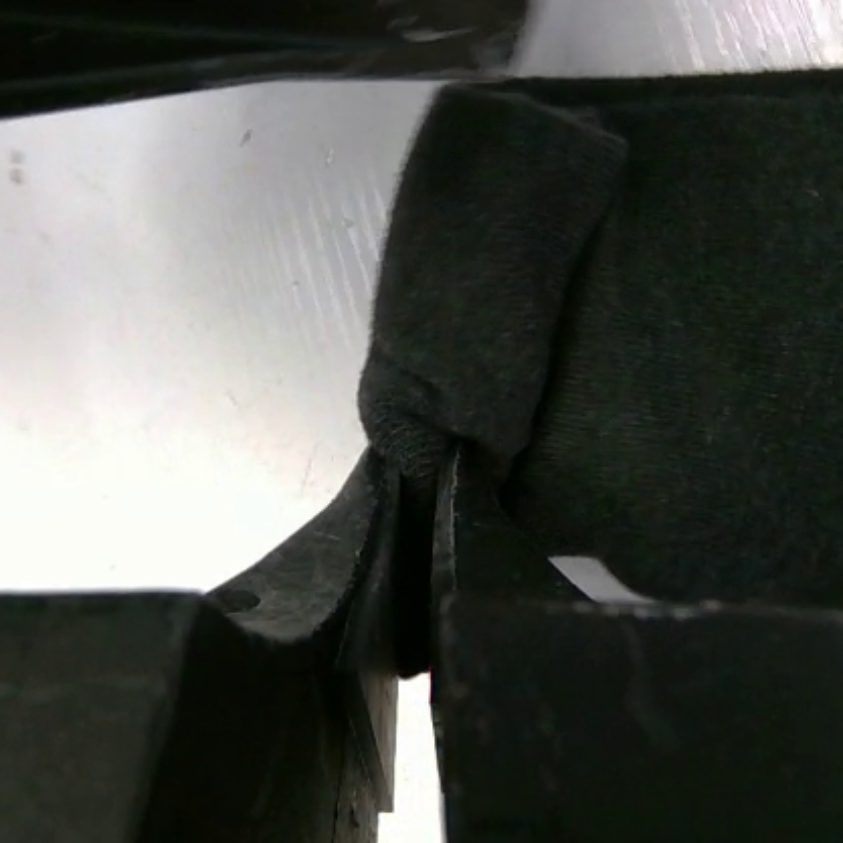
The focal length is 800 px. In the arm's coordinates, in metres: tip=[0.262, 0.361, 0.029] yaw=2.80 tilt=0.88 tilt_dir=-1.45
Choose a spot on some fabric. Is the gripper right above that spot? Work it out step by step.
Fabric: at (767, 342)
Where the gripper would land: (465, 437)
Gap right in the image ≈ 0.058 m
Gap up in the image ≈ 0.023 m
Image right, in the arm's axes = (cos(yaw), sin(yaw)) = (cos(2.80), sin(2.80)) = (-0.942, 0.335)
Image up, in the arm's axes = (-sin(yaw), cos(yaw)) = (-0.335, -0.942)
Move = gap right × image right + gap up × image up = 0.058 × (-0.942, 0.335) + 0.023 × (-0.335, -0.942) = (-0.062, -0.002) m
Target = tip + move = (0.262, 0.361) + (-0.062, -0.002) = (0.200, 0.359) m
Distance to move = √((-0.062)² + (-0.002)²) = 0.062 m
Lined up (within 0.02 m)? 0.062 ≥ 0.02, so no
